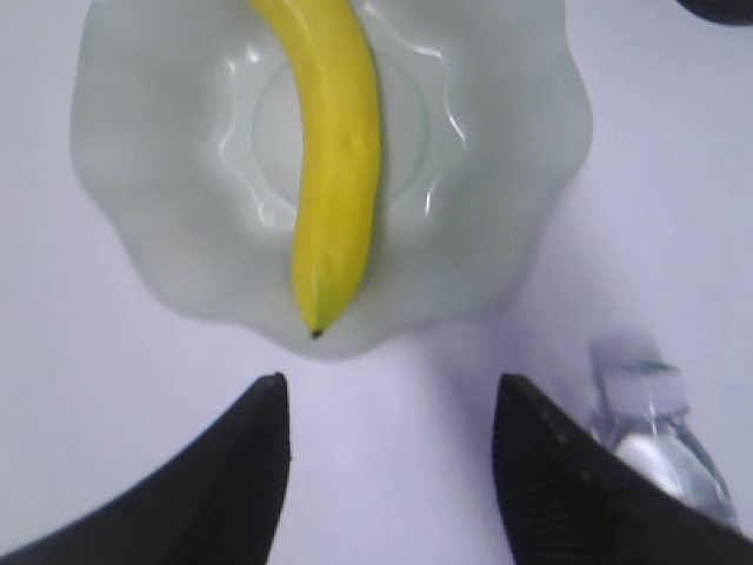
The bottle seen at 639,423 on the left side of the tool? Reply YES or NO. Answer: NO
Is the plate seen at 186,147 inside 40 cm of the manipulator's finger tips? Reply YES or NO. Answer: YES
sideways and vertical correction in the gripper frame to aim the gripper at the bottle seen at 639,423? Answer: 10.7 cm right; 7.6 cm down
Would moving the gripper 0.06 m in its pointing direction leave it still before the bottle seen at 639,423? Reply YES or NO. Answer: YES
